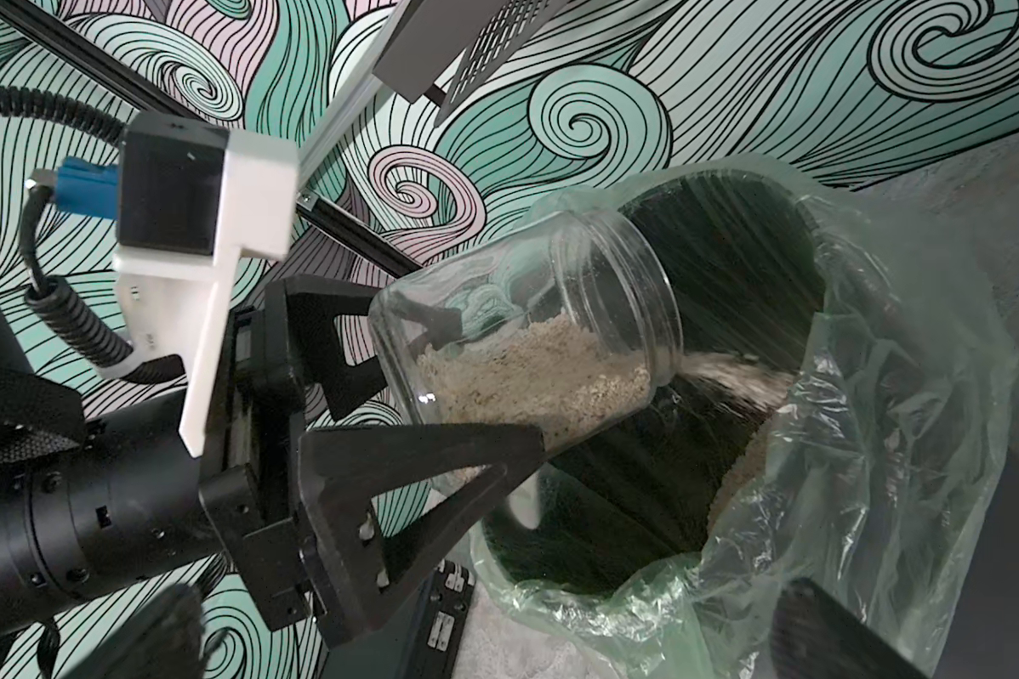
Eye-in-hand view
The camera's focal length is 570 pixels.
| true width of the jar | 0.112 m |
| lens-to-jar distance | 0.216 m |
